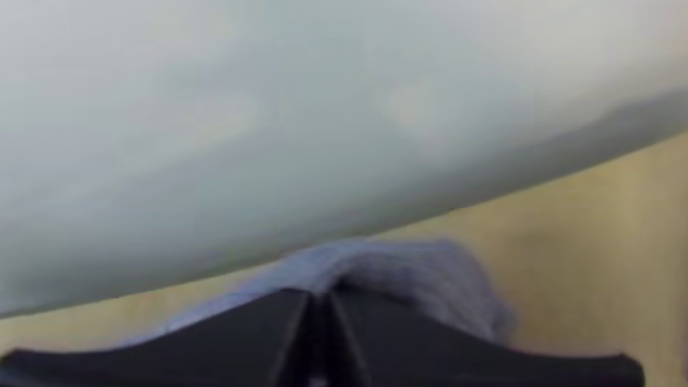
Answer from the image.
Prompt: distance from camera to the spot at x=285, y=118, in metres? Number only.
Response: 0.290

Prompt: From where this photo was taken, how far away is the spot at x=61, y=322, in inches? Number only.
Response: 13.7

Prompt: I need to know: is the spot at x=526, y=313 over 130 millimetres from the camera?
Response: Yes

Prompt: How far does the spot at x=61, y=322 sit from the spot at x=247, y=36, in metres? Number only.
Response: 0.313

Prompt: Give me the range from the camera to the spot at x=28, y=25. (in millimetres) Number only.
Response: 189

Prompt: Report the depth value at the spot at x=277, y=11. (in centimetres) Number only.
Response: 22.7

